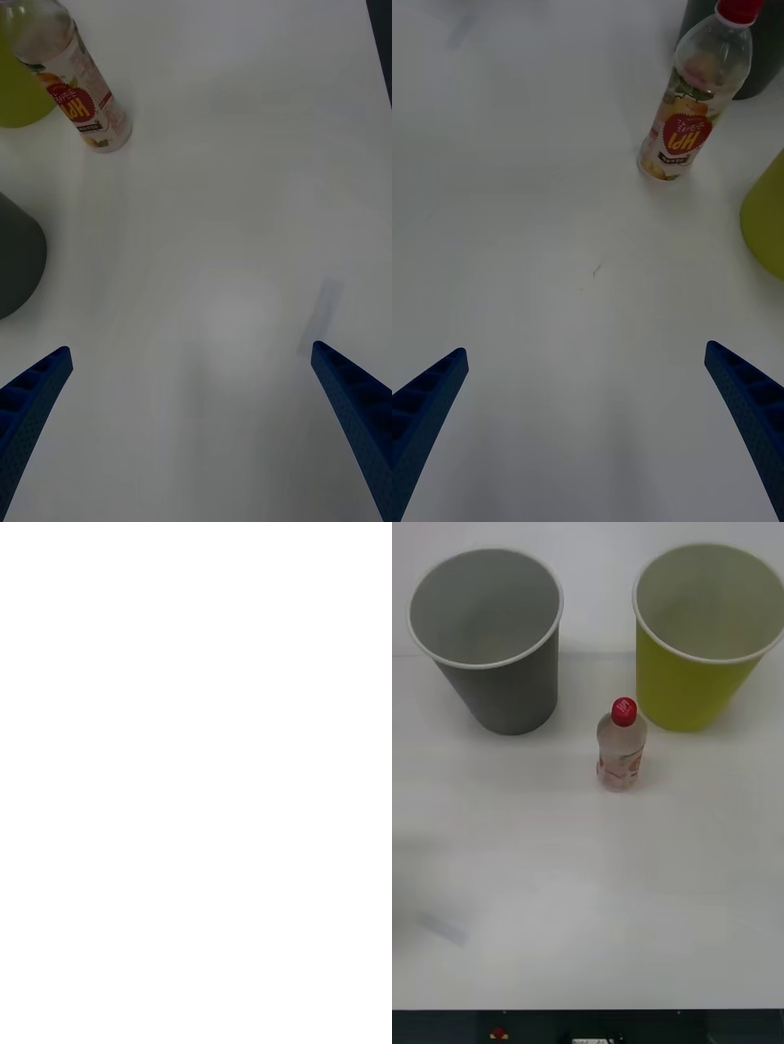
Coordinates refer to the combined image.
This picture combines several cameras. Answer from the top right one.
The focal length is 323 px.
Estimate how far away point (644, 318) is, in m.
0.342
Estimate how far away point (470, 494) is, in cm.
26.2
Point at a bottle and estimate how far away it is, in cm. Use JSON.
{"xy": [696, 98], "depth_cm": 28.5}
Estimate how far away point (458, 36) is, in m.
0.447
